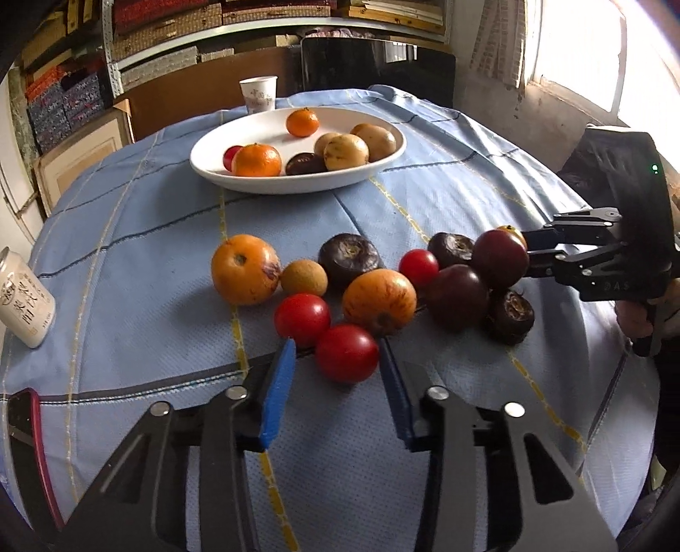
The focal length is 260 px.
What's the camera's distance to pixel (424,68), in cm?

106.6 centimeters

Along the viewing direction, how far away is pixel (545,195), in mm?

272 millimeters

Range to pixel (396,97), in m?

0.505 meters

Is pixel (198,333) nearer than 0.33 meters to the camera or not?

yes

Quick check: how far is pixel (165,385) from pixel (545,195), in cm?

47.0 centimeters

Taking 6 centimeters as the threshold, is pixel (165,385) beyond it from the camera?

yes

